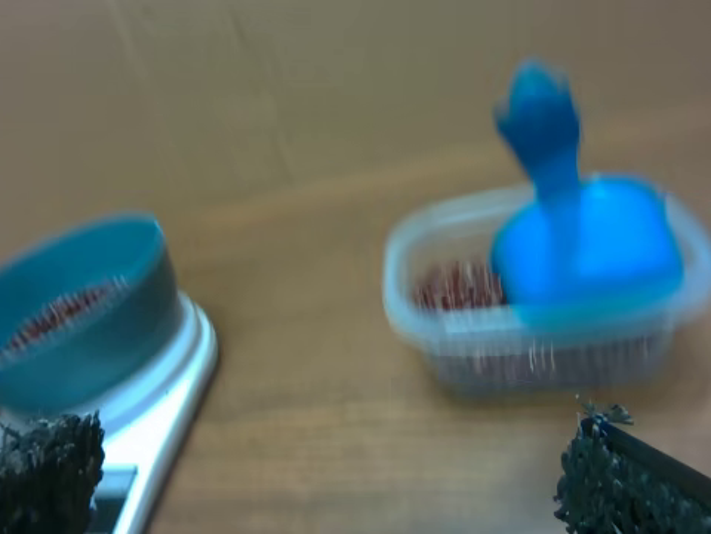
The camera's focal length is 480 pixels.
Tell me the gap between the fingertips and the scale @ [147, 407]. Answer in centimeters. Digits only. 25.5
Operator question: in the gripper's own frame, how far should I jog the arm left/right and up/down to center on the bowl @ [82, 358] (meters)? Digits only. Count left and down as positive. 0.150, 0.093
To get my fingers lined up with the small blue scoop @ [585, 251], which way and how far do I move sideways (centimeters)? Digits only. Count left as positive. -11.0
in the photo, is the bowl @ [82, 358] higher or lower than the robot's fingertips higher
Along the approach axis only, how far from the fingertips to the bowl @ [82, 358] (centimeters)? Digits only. 15.7
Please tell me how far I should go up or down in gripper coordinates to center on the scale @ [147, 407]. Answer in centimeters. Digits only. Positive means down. 14.1
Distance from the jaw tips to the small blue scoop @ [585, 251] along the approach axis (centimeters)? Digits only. 12.8
